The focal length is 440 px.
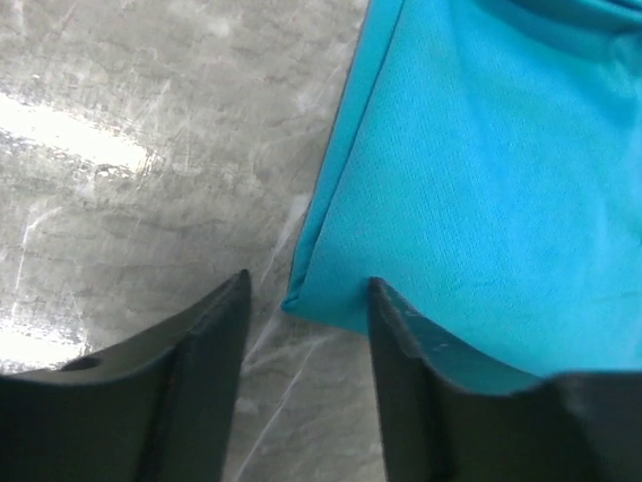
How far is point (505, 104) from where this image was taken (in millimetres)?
175

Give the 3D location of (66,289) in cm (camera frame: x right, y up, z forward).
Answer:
(-7.6, -1.4, 13.3)

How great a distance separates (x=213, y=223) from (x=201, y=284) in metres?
0.021

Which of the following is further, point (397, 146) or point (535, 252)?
point (535, 252)

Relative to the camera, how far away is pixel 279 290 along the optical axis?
0.523 ft

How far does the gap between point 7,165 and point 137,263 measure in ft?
0.147

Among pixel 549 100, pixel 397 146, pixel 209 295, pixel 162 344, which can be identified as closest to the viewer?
pixel 162 344

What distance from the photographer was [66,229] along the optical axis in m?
0.132

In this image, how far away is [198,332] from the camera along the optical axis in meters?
0.095

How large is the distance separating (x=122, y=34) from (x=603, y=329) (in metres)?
0.225

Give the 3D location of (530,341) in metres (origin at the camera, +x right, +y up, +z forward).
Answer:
(0.088, -0.042, 0.185)

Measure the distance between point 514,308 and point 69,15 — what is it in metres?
0.188

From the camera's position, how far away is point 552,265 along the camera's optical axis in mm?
186

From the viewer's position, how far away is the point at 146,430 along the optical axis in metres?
0.067

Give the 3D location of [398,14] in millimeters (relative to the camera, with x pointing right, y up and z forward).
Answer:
(29, 85, 163)

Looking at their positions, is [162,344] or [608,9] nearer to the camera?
[162,344]

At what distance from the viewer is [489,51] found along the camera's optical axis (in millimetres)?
171

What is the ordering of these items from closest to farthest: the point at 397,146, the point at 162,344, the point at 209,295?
the point at 162,344 → the point at 209,295 → the point at 397,146

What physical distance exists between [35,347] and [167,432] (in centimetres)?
7.9

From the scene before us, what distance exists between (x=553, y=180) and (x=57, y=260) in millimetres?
187

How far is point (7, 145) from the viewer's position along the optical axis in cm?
12.5

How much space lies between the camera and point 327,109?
0.163m

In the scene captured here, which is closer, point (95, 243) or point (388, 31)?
point (95, 243)
